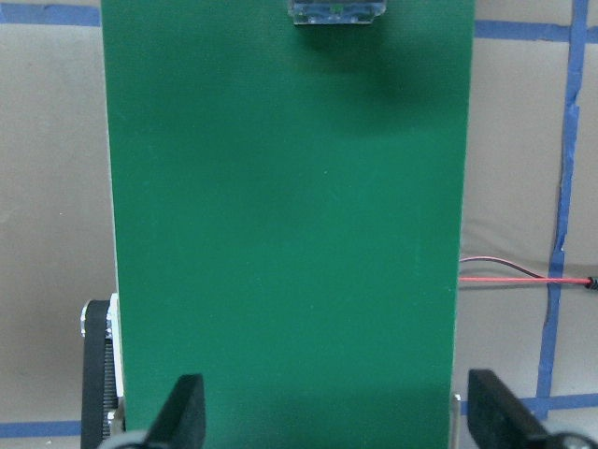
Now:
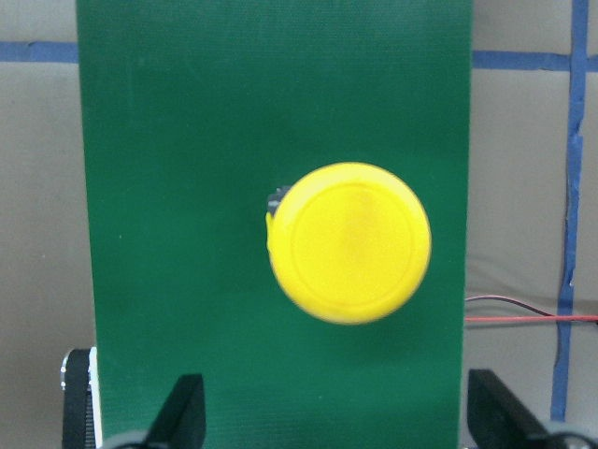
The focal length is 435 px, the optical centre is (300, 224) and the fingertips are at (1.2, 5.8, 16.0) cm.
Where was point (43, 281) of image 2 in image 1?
[60, 238]
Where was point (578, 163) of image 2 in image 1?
[574, 133]
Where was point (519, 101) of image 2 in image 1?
[519, 70]
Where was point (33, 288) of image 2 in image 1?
[50, 244]
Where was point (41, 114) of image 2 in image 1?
[57, 76]
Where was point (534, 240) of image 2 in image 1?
[529, 206]
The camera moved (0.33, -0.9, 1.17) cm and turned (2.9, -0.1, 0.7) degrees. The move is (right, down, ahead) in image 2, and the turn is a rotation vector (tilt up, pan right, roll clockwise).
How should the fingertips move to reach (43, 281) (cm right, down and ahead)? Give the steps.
Same point in image 1: (60, 238)
Lens distortion: small
Corrected for the turn = (60, 238) rotated by (-2.9, 0.1, -0.7) degrees = (61, 263)
Disparity in x = 61 - 43 = 18 px
Pixels from centre = 61 - 300 = -239 px
Depth = (focal length * move right - pixels from centre * move ahead) / disparity = (435 * 0.33 - (-239) * 1.17) / 18 = (143.55 - (-279.63)) / 18 = 423.18 / 18 = 23.5 cm
Right of the camera = (x - centre x) * depth / focal length = (43 - 300) * 23.5 / 435 = -13.9 cm
Down from the camera = (y - centre y) * depth / focal length = (281 - 224) * 23.5 / 435 = 3.1 cm
From the fingertips = (right, down, depth) - fingertips = (-13.9, 3.1, 23.5) - (1.2, 5.8, 16.0) = (-15.1, -2.7, 7.5) cm
Between the fingers? no
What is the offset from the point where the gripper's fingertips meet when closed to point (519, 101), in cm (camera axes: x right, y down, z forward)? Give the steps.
Same point in image 1: (519, 70)
Lens distortion: small
Corrected for the turn = (519, 70) rotated by (-2.9, 0.1, -0.7) degrees = (515, 92)
Disparity in y = 92 - 101 = -9 px, too small to triangulate
Depth: about 24.8 cm
Right of the camera = (x - centre x) * depth / focal length = (519 - 300) * 24.8 / 435 = 12.5 cm
Down from the camera = (y - centre y) * depth / focal length = (101 - 224) * 24.8 / 435 = -7.0 cm
From the fingertips = (right, down, depth) - fingertips = (12.5, -7.0, 24.8) - (1.2, 5.8, 16.0) = (11.3, -12.8, 8.8) cm
Between the fingers? no
